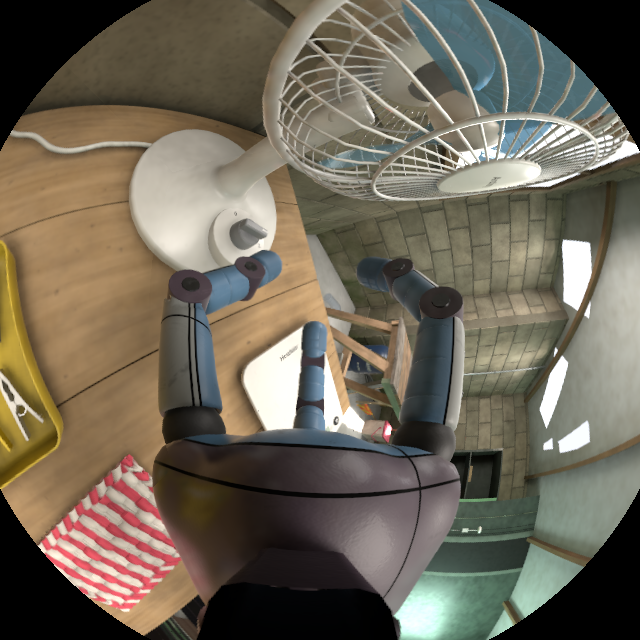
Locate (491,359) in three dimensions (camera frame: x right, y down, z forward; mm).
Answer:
(1923, 443, 1890)

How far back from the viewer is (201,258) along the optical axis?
0.613 ft

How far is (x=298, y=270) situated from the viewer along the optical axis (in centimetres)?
35.3

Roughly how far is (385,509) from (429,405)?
3.4 cm

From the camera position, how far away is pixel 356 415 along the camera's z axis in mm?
2453

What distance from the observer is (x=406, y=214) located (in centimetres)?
156.4

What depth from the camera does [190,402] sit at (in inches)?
1.82

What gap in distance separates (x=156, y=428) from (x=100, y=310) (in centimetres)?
11.5

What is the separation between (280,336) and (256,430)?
0.439 ft

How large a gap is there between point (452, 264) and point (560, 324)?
1.342 meters

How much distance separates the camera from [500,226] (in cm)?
127.0

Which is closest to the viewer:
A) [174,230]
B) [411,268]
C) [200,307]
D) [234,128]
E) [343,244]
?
[200,307]

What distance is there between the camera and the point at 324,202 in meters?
0.934

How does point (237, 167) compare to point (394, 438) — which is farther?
point (237, 167)

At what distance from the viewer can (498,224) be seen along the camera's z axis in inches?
49.91

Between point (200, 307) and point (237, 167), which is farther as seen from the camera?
point (237, 167)

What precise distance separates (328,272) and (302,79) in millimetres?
1988

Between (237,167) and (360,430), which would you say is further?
(360,430)

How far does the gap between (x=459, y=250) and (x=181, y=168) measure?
207.4 centimetres

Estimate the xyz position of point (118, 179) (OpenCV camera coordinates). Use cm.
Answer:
(-19.3, -13.5, 11.2)

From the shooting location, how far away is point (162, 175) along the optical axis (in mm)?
137

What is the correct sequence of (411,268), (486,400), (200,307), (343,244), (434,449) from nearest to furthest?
(434,449)
(200,307)
(411,268)
(343,244)
(486,400)

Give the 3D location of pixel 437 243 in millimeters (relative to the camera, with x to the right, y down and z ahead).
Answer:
(1038, -676, 1654)
